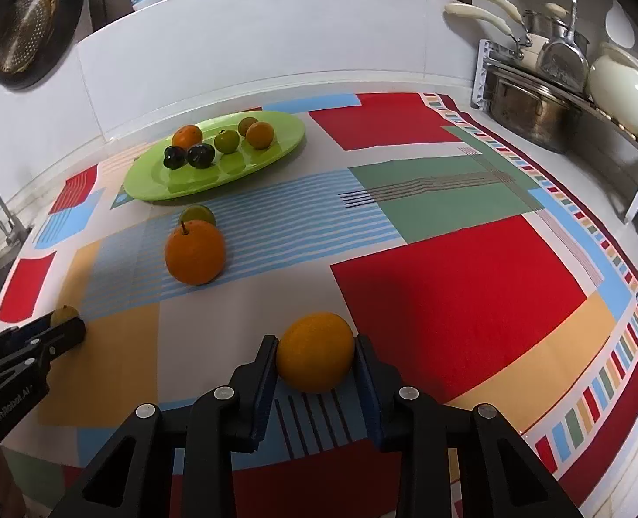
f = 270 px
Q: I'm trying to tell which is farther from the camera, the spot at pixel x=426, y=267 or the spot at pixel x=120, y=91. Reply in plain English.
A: The spot at pixel x=120, y=91 is deeper.
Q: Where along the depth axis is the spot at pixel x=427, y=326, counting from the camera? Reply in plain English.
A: It's 0.133 m away.
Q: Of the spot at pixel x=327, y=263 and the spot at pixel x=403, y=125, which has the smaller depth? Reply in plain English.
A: It's the spot at pixel x=327, y=263.
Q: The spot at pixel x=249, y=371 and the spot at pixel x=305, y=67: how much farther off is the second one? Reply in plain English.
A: 0.268 m more distance.
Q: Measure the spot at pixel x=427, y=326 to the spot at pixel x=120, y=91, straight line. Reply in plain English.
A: I get 0.496 m.
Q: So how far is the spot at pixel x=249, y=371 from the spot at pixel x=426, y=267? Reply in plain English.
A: Best guess: 0.123 m.
